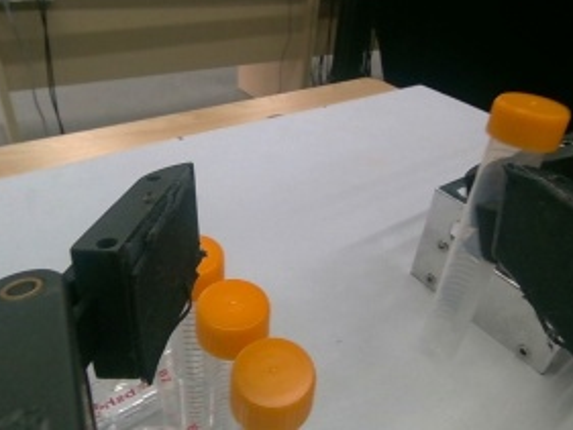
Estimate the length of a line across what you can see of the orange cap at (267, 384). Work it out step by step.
Real size ≈ 2.0 cm
Edges: (231, 384), (315, 384)
Size in pixels = 315 - 231 = 84 px
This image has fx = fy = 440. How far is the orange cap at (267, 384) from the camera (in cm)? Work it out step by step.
Depth = focal length × real size / size in pixels = 440 × 2.0 / 84 = 10.5 cm
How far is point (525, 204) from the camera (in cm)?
9.2
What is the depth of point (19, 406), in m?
0.045
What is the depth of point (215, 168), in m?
0.422
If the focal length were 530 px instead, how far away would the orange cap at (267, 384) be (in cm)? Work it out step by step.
Depth = focal length × real size / size in pixels = 530 × 2.0 / 84 = 12.6 cm
